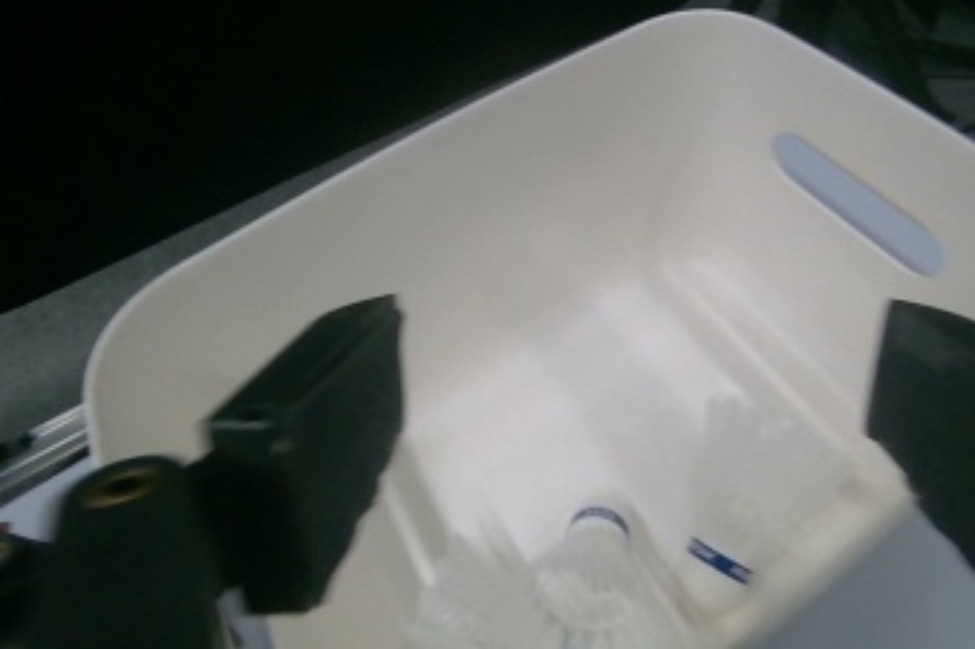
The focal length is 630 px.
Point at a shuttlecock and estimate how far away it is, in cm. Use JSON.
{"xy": [771, 468], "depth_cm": 28.5}
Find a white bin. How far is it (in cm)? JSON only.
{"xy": [589, 226], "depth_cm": 31.0}
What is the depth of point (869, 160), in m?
0.22
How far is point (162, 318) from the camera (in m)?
0.20
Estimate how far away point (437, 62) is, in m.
1.24
